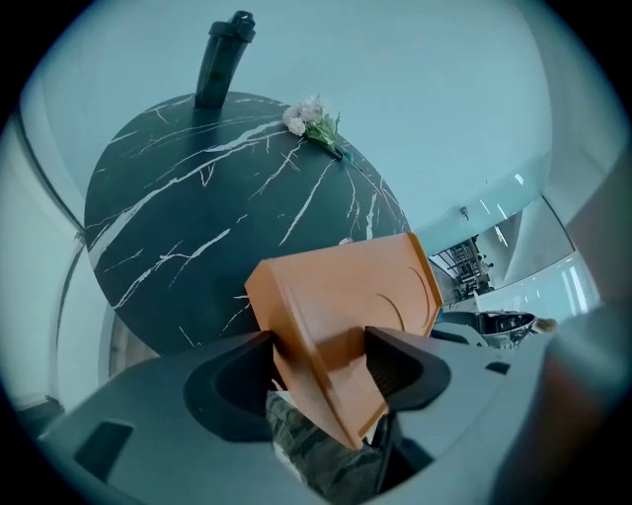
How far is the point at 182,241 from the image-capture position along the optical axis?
0.369 ft

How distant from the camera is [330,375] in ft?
0.246

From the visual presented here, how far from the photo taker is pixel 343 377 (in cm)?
7.9

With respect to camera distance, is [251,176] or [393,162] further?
[393,162]

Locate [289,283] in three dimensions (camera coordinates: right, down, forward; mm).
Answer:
(-17, 17, 87)

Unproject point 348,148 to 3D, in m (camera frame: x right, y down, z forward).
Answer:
(0.115, -0.420, 0.507)

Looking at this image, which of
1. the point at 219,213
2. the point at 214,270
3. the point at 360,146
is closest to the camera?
the point at 214,270

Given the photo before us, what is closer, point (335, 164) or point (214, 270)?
point (214, 270)

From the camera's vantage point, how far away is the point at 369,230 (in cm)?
30.8

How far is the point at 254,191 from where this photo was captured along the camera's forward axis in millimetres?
182

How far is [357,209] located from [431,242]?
2289 millimetres

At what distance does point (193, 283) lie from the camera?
0.351 feet

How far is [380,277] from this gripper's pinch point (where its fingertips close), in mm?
59

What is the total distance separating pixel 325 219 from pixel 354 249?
12.9cm

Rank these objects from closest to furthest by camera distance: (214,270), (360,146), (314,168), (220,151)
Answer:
(214,270), (220,151), (314,168), (360,146)

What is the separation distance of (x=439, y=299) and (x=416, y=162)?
4.351 ft

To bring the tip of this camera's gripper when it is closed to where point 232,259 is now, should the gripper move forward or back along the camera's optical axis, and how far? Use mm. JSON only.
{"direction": "forward", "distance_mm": 26}

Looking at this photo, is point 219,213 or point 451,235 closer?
point 219,213

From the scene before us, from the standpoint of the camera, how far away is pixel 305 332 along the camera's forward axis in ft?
0.256

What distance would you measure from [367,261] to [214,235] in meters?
0.151

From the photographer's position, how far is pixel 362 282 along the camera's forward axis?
0.114 metres

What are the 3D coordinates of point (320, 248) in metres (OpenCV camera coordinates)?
(0.002, -0.010, 0.207)

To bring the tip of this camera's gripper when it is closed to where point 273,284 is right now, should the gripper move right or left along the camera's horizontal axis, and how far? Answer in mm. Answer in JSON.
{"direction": "left", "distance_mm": 35}

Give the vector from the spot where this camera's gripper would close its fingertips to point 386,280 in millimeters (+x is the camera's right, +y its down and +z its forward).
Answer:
(54, -30, 18)

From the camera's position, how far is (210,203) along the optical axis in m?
0.142

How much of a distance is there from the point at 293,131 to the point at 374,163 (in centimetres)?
102.1

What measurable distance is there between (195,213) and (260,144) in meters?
0.194
